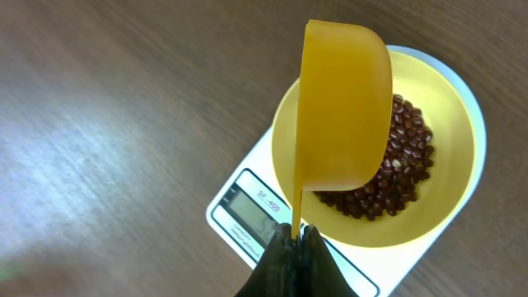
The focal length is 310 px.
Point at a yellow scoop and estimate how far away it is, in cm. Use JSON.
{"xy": [344, 104], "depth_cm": 9.9}
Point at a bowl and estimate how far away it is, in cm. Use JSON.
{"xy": [446, 205], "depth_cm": 17.5}
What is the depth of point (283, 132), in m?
0.20
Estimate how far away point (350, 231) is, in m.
0.19
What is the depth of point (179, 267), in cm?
28.0
